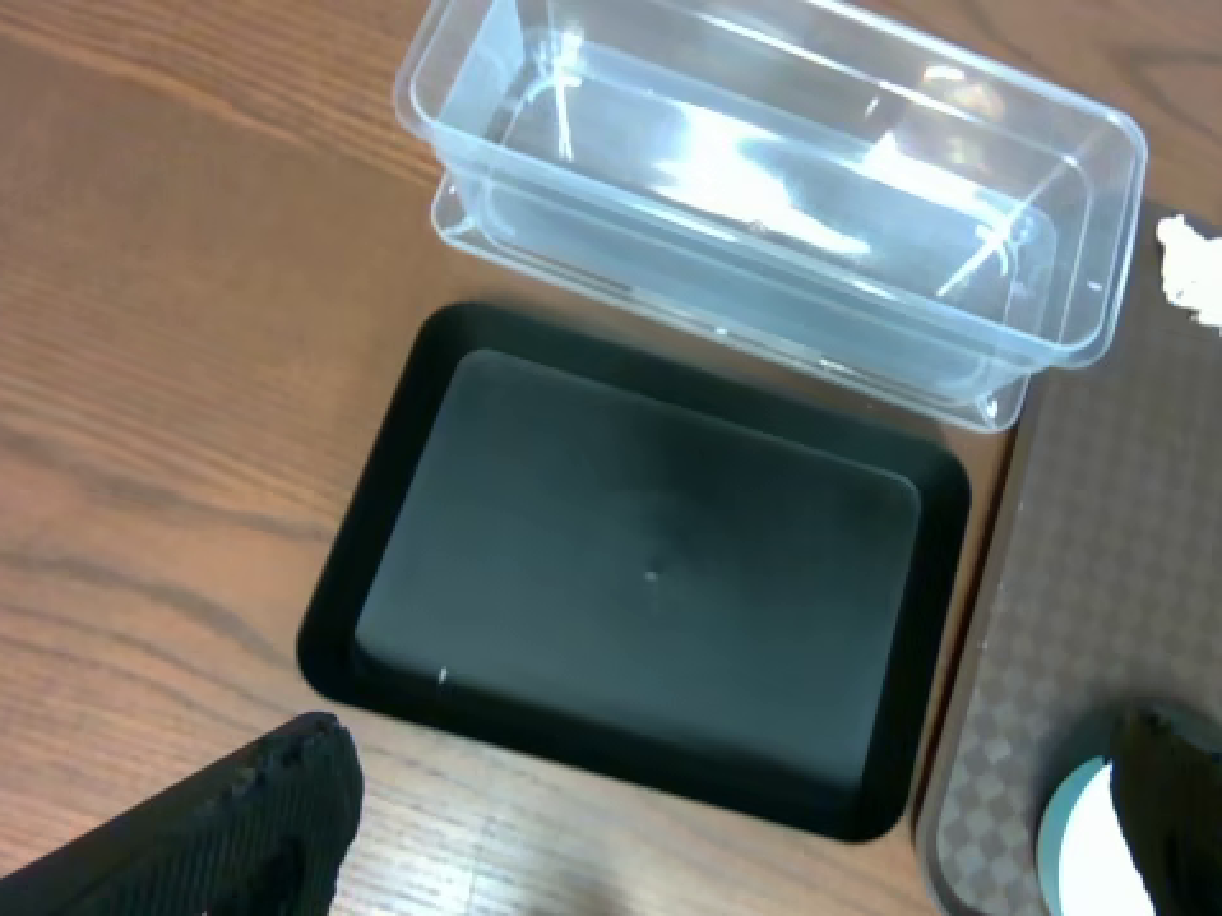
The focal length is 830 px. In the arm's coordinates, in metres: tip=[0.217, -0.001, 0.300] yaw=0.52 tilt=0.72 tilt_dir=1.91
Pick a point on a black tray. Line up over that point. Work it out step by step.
Black tray: pixel (639, 577)
Where the gripper would land: (622, 688)
Offset right in the picture ≈ 0.006 m
Offset up in the picture ≈ 0.051 m
Picture right, in the arm's axes = (cos(yaw), sin(yaw)) = (cos(0.52), sin(0.52)) = (0.868, 0.497)
Picture up, in the arm's axes = (-sin(yaw), cos(yaw)) = (-0.497, 0.868)
Move = offset right * picture right + offset up * picture up = 0.006 * (0.868, 0.497) + 0.051 * (-0.497, 0.868) = (-0.020, 0.047) m
Target = tip + move = (0.217, -0.001) + (-0.020, 0.047) = (0.197, 0.046) m
Distance to move = sqrt((-0.020)^2 + 0.047^2) = 0.051 m
Already lined up (within 0.02 m)? 0.051 >= 0.02, so no
